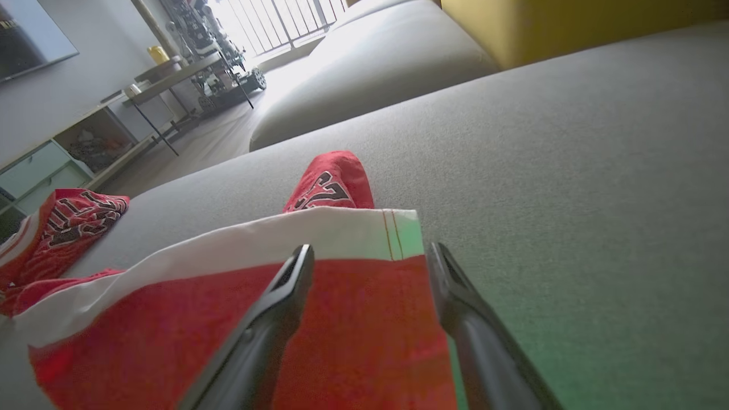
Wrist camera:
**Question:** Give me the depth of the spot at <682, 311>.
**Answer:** Somewhere near 11.2 centimetres.

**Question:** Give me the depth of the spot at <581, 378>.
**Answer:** Somewhere near 11.0 centimetres.

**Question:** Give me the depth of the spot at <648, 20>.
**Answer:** Somewhere near 36.0 centimetres.

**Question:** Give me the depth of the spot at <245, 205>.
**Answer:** Somewhere near 29.9 centimetres.

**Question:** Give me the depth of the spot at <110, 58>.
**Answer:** Somewhere near 238.8 centimetres.

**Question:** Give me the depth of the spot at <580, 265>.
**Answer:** Somewhere near 14.0 centimetres.

